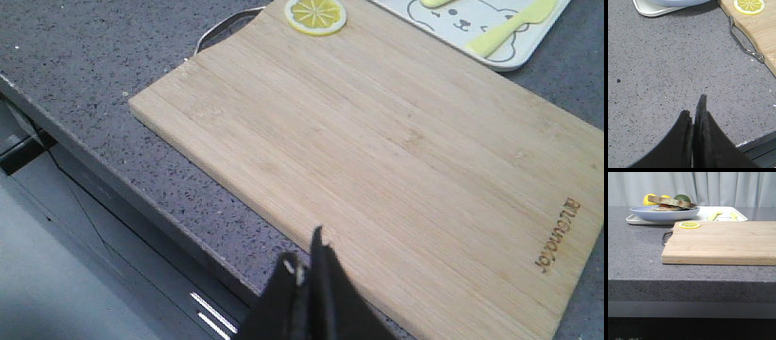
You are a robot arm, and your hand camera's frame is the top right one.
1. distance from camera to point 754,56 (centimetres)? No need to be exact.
36 centimetres
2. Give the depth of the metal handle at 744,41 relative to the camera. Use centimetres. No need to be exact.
38 centimetres
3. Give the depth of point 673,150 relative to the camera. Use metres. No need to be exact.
0.08 metres
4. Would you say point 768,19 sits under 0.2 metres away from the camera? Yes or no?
no
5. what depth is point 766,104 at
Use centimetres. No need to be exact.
32 centimetres
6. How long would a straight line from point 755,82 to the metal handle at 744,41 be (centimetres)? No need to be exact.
8 centimetres
